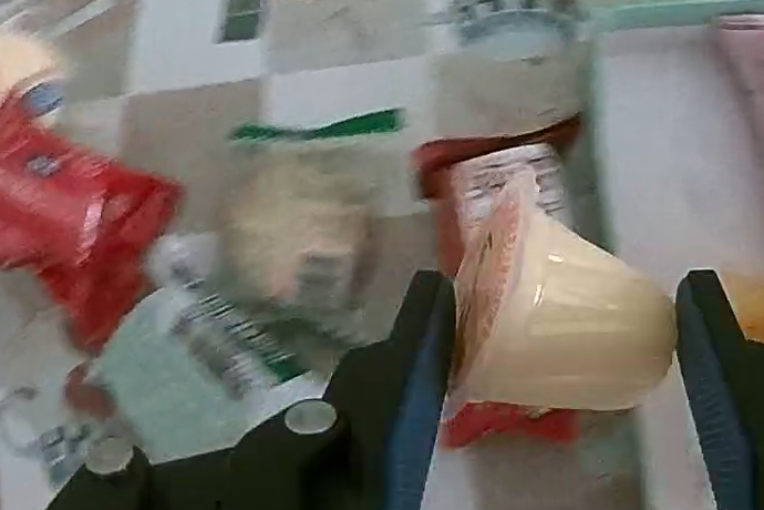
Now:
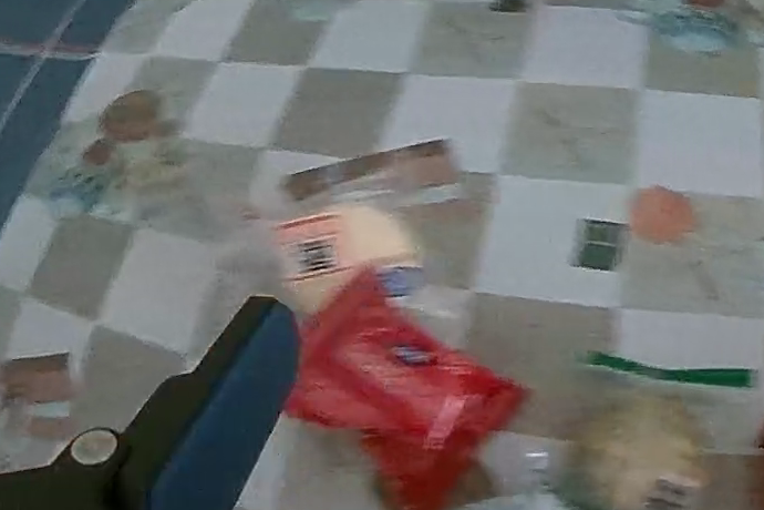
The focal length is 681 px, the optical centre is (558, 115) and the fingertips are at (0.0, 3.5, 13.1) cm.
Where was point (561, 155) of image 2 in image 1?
out of view
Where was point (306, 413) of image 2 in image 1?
out of view
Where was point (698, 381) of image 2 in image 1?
[345, 134]
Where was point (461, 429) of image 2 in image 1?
[117, 240]
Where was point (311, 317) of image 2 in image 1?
out of view
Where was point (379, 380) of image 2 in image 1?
[22, 201]
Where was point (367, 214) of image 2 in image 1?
[9, 39]
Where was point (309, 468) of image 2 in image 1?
[12, 325]
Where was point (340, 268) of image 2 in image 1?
out of view
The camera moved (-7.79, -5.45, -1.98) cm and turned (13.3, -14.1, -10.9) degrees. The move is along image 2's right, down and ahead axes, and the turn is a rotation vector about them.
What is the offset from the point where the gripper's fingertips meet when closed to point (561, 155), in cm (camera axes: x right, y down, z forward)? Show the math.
Match in image 1: out of view, so can't triangulate
Depth ≈ 33.9 cm
Right of the camera = (x − centre x) × depth / focal length = (561 − 558) × 33.9 / 681 = 0.1 cm
Down from the camera = (y − centre y) × depth / focal length = (155 − 115) × 33.9 / 681 = 2.0 cm
Offset = (right, down, depth) − fingertips = (0.1, 2.0, 33.9) − (0.0, 3.5, 13.1) = (0.1, -1.5, 20.8) cm
Would closing now pinch that exact spot? no
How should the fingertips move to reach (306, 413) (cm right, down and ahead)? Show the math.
Match in image 1: out of view, so can't triangulate
Depth ≈ 22.8 cm
Right of the camera ≈ -9.5 cm
Down from the camera ≈ 11.3 cm
Offset = (right, down, depth) − fingertips = (-9.5, 11.3, 22.8) − (0.0, 3.5, 13.1) = (-9.5, 7.8, 9.7) cm
Would closing now pinch that exact spot? no
